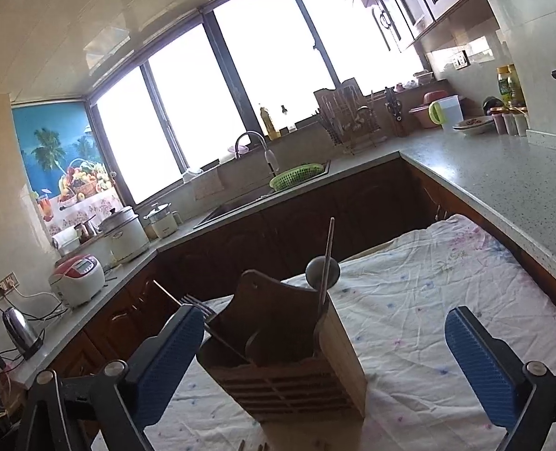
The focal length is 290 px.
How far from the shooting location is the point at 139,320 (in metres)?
1.318

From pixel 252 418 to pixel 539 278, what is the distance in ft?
1.497

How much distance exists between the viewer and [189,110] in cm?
207.6

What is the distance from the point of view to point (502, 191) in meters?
0.439

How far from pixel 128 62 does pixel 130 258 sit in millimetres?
1637

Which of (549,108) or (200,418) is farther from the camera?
(549,108)

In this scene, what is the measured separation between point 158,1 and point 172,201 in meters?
1.500

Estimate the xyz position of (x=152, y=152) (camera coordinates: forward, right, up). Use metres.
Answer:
(2.246, -1.074, 0.599)

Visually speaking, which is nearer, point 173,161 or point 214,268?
point 214,268

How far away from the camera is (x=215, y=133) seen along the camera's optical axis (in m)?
2.099

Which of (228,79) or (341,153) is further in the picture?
(228,79)

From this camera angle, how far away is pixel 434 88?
1.501 m

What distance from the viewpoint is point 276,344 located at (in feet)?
0.942

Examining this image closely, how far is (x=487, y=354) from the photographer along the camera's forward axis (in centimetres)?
6.2

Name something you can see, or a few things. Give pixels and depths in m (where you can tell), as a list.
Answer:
- fork (196, 304)
- kitchen counter (529, 183): 0.408 m
- spoon (322, 271): 0.286 m

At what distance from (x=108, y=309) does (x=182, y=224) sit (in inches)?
36.55

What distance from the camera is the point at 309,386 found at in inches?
10.00

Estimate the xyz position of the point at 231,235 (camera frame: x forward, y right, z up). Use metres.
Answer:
(1.501, -0.242, -0.051)
